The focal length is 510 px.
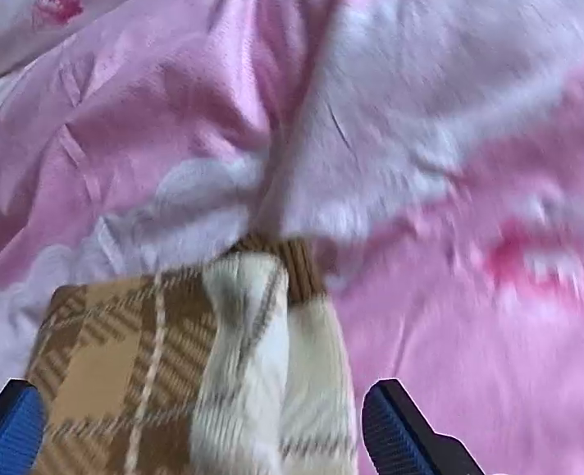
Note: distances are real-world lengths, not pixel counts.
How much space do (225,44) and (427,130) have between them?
0.162 meters

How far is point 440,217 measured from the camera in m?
0.278

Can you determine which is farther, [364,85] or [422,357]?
[364,85]

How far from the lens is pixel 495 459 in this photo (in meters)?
0.194

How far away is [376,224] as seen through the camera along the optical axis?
288 millimetres

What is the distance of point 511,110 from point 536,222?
6.4 centimetres

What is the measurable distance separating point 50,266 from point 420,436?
37.5 centimetres

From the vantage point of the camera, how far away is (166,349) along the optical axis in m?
0.253

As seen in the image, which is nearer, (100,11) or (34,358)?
(34,358)

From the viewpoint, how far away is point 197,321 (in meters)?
0.263

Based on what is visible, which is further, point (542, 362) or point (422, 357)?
point (422, 357)

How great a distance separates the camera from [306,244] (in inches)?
11.62

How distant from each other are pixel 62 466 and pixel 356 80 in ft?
0.842

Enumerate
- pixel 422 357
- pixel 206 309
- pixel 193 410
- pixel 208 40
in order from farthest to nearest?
pixel 208 40 > pixel 206 309 > pixel 422 357 > pixel 193 410

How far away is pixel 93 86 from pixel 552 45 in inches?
13.92

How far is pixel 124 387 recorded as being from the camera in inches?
9.32

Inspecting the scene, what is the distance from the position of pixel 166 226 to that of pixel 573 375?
28.2 cm

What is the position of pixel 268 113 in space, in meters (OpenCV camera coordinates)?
(-0.015, -0.086, 0.344)

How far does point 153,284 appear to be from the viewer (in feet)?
0.964

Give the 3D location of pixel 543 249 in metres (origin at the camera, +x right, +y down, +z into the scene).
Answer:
(0.132, 0.006, 0.242)

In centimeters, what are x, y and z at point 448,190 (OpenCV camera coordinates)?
(8.9, -2.6, 27.7)

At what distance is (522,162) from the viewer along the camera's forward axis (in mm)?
259

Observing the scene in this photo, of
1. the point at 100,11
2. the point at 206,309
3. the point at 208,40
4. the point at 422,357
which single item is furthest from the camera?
the point at 100,11
